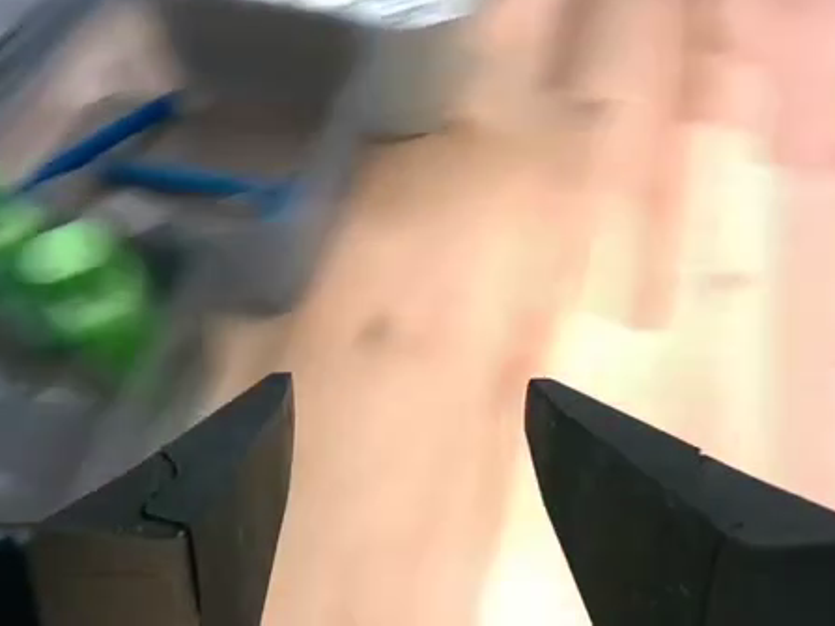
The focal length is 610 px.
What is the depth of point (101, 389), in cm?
26.7
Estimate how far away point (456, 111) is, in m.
0.359
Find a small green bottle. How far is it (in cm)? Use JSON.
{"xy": [83, 277], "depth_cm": 19.3}
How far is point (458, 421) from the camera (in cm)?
25.9
